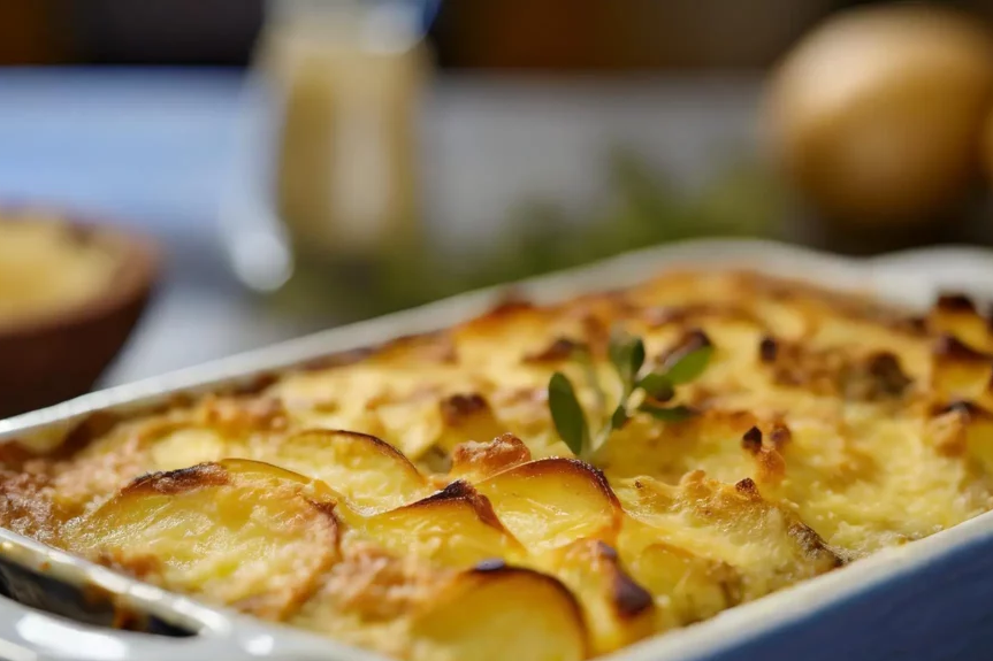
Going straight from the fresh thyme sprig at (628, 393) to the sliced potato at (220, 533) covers 4 in.
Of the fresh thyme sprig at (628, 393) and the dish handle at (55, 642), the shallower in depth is the dish handle.
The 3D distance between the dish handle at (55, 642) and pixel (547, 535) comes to 4 in.
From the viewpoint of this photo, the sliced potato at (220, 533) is 19 in away.
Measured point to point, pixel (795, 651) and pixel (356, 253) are 16 in apart.
